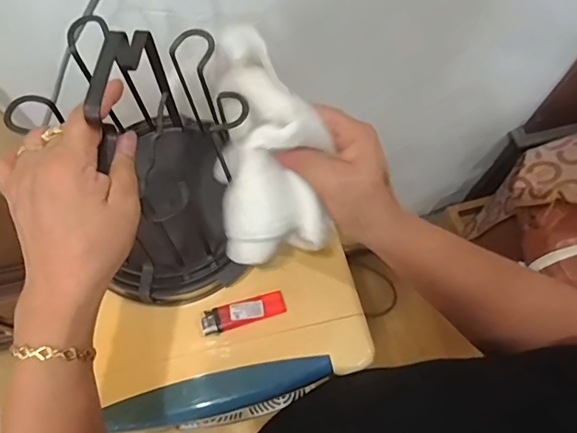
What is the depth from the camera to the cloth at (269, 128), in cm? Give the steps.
Edge pixels: (248, 24), (267, 262)
Physical size across the line of sight ≈ 18.0 cm
Apparent size = √((267 - 248)² + (262 - 24)²) = 239 px
Focal length ≈ 480 px
Depth = focal length · physical size / apparent size = 480 · 18.0 / 239 = 36.2 cm
